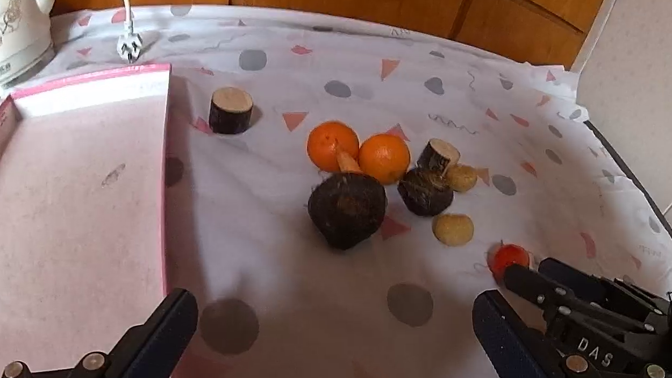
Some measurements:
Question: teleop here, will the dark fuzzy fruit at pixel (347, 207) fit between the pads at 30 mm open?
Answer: no

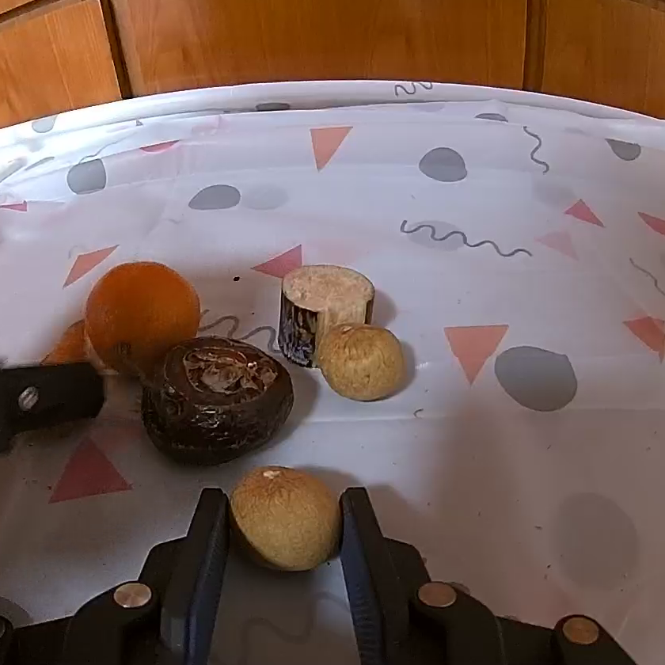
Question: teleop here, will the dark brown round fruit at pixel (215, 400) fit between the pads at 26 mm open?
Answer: no

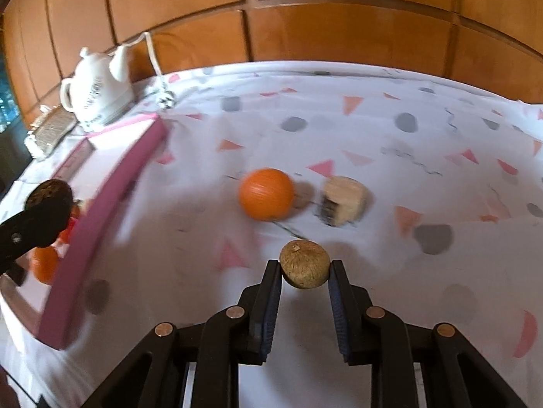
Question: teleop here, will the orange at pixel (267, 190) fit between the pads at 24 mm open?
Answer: no

